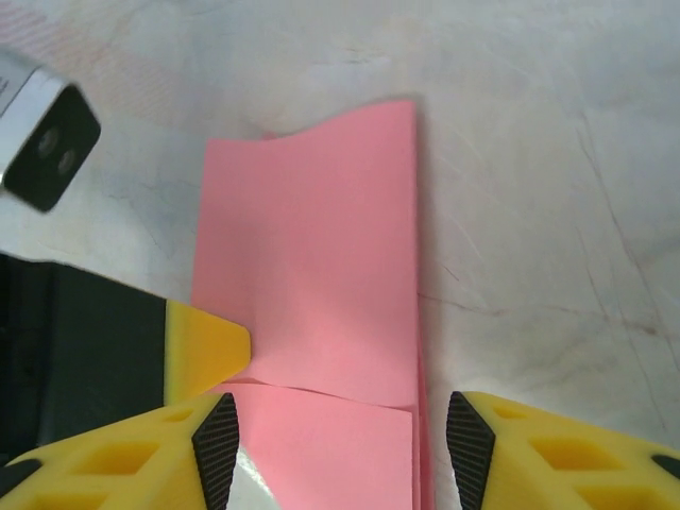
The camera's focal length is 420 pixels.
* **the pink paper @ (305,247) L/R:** left
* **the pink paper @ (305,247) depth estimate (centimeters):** 15.9
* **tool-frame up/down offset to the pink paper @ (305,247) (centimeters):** 0.5 up
